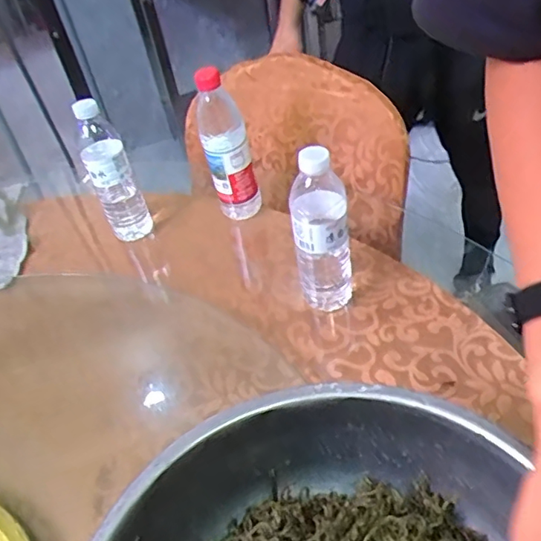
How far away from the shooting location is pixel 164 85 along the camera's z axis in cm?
213.3

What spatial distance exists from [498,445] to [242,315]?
37.3 cm

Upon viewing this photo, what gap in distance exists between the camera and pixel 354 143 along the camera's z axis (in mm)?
820

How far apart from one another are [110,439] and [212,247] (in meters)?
0.321

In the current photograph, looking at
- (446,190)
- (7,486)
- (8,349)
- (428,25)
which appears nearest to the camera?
(428,25)

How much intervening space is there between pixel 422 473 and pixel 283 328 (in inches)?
10.60

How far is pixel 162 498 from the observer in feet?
1.309

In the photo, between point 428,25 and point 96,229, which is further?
point 96,229

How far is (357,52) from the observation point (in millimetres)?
1019

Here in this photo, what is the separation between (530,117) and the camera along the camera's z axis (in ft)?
1.063

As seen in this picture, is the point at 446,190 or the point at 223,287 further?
the point at 446,190

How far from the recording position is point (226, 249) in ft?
2.664

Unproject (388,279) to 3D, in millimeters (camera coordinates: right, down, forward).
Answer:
(152, 11, 697)

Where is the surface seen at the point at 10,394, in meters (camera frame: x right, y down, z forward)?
(-0.328, 0.156, 0.681)

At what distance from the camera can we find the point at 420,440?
42.1 centimetres

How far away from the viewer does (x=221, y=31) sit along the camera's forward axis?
6.273ft

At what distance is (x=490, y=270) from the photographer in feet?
4.871

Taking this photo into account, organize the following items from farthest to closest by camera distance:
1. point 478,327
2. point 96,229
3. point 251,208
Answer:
point 96,229, point 251,208, point 478,327

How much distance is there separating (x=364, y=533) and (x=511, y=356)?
0.306m

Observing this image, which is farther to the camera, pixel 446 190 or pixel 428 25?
pixel 446 190

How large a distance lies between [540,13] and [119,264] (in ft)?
2.454

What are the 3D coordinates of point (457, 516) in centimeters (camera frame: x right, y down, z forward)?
(14.9, 19.7, 43.0)

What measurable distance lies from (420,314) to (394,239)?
246mm
